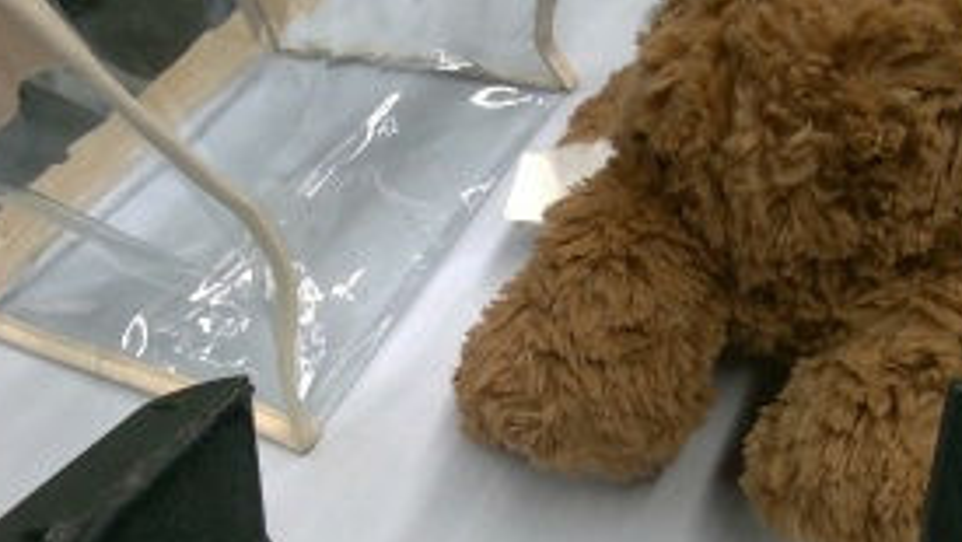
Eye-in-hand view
| the furry leg at pixel (592, 344) real width (centimeters) | 6.9 |
| the plush at pixel (907, 201) observed depth (centimeters) | 16.7 |
| sensor-to-furry leg at pixel (592, 344) distance (centimeters) | 21.1 |
